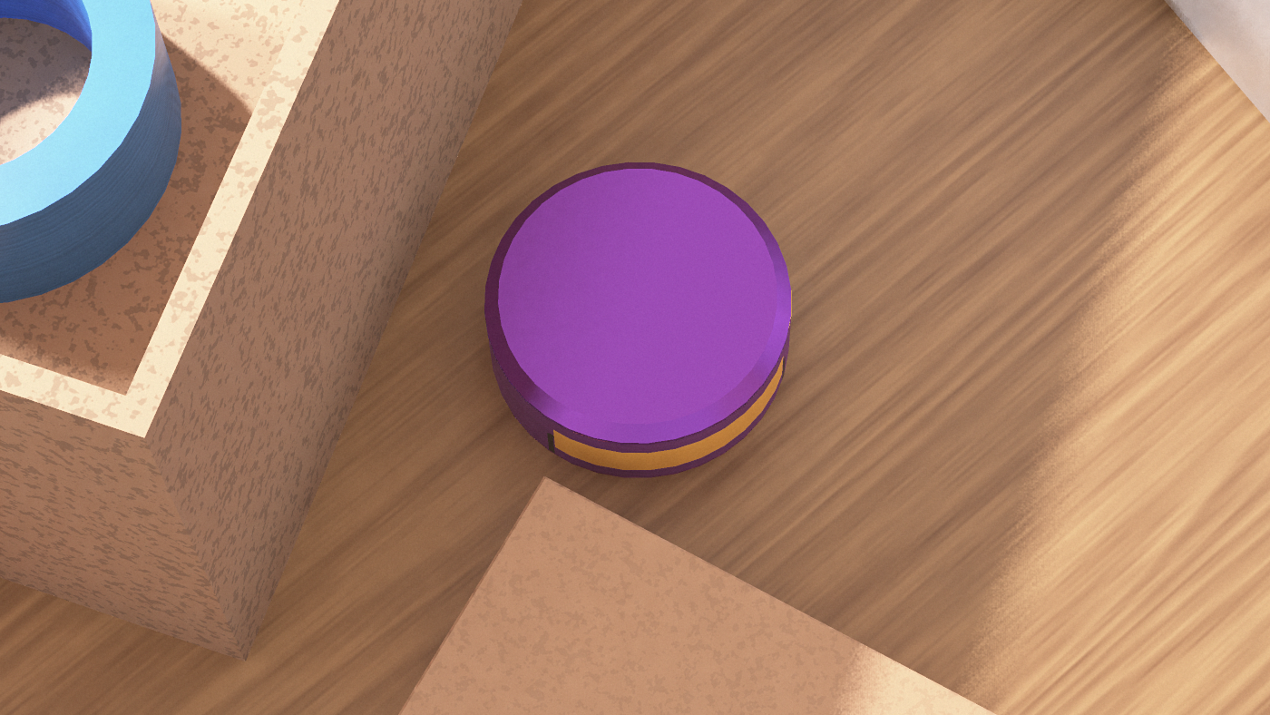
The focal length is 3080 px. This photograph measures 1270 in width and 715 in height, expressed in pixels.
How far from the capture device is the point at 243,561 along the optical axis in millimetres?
808

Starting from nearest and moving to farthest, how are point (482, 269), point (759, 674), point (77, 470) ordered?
point (77, 470), point (759, 674), point (482, 269)

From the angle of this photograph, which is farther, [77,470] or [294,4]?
[294,4]

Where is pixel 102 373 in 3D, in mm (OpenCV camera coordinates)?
(-152, 5, 875)

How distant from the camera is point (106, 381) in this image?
0.874 metres

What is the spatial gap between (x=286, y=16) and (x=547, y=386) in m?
0.159

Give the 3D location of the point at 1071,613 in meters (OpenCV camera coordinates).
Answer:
(0.120, 0.070, 0.846)

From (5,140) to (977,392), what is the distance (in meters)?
0.293

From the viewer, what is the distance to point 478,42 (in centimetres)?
88.4

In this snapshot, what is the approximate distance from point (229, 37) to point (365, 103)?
14.7cm

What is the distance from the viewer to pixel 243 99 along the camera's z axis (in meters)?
0.909

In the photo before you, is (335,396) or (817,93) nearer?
(335,396)

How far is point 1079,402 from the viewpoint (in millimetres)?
870

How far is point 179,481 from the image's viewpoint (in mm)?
726

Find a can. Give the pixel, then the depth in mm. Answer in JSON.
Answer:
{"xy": [639, 318], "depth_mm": 844}

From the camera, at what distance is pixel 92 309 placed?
0.883 m

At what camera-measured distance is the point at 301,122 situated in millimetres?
732

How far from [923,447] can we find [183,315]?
25.0 centimetres
